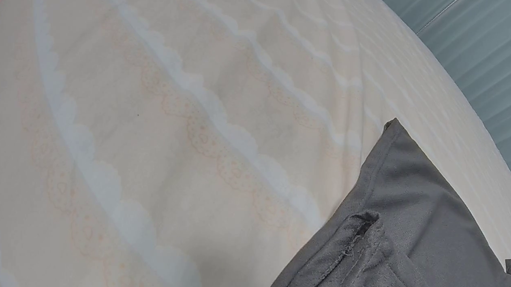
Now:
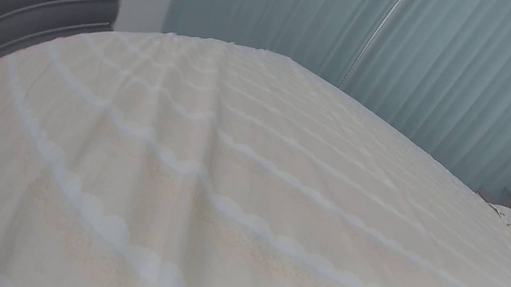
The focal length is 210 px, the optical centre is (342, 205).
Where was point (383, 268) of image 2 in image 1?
[433, 144]
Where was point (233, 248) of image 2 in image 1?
[372, 93]
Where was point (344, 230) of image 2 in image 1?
[416, 116]
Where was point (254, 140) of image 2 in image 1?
[372, 52]
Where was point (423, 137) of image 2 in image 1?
[480, 105]
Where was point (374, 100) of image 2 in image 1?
[444, 56]
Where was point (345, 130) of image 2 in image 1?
[420, 69]
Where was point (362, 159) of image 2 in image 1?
[429, 92]
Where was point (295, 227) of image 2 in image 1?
[395, 101]
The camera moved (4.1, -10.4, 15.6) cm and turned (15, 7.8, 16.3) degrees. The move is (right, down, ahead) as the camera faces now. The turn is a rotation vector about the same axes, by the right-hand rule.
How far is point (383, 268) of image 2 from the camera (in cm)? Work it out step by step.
In image 1: (433, 144)
Lens distortion: too large to triangulate
Estimated depth ≈ 19.8 cm
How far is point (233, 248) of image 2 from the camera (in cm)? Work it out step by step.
In image 1: (372, 93)
Lens distortion: too large to triangulate
Estimated depth ≈ 12.7 cm
